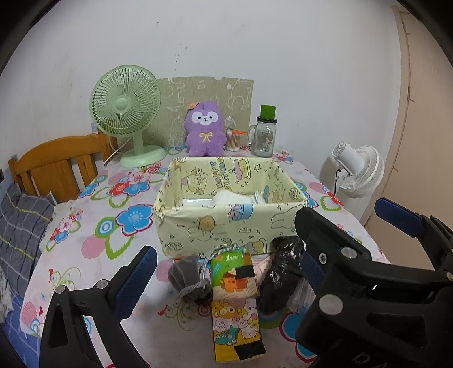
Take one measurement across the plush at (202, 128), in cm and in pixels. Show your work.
True size: about 13.1 cm
Opposite edges: (185, 130), (223, 127)
Size in pixels = sqrt((223 - 185)^2 + (130 - 127)^2) = 38 px
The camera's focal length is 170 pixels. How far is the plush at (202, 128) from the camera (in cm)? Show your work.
Distance = focal length * true size / size in pixels = 170 * 13.1 / 38 = 58.6 cm
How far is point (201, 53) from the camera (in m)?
0.483
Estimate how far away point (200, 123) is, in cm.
54.7
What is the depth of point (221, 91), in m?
0.585
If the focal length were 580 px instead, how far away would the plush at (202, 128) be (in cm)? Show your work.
Distance = focal length * true size / size in pixels = 580 * 13.1 / 38 = 199.9 cm
